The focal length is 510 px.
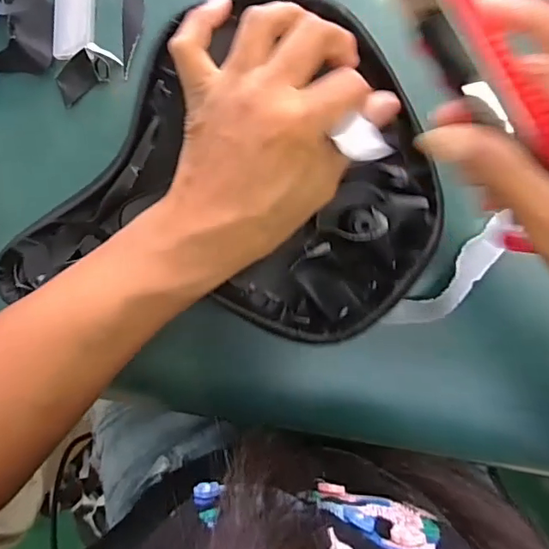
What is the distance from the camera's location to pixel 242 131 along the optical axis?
214mm

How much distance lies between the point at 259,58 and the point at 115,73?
12.9 cm

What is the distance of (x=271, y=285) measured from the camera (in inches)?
10.98

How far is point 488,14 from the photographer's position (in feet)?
0.63

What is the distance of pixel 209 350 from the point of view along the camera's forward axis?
1.038 ft

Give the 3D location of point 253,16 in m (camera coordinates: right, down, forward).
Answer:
(-0.009, -0.121, 0.221)

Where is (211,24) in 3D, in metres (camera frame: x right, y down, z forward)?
(-0.030, -0.122, 0.227)

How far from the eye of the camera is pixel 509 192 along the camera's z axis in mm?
213

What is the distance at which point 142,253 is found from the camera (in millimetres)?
229

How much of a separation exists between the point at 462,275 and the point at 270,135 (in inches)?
6.82

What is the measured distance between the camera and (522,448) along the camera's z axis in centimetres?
35.7

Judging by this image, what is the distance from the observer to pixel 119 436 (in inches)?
18.23

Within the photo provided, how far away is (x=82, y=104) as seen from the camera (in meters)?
0.30

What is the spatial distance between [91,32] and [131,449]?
1.108ft

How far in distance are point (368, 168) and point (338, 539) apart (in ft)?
0.53

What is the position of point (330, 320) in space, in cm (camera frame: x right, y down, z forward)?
(2.4, 1.9, 27.0)
